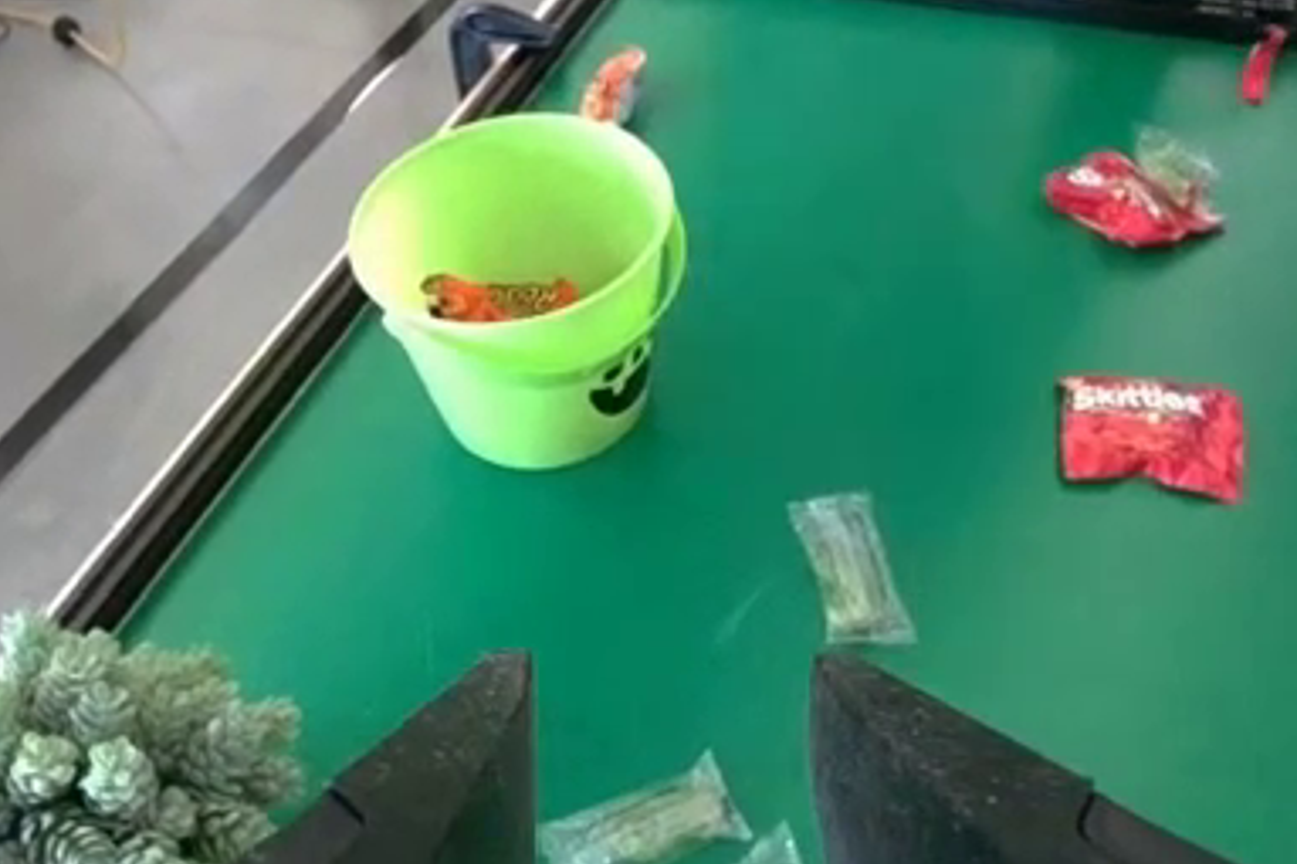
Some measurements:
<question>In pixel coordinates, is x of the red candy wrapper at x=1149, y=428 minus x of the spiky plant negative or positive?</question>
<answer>Positive.</answer>
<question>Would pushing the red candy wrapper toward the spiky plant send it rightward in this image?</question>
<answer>No.</answer>
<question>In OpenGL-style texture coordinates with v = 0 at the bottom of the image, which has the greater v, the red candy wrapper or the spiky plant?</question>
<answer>The red candy wrapper.</answer>
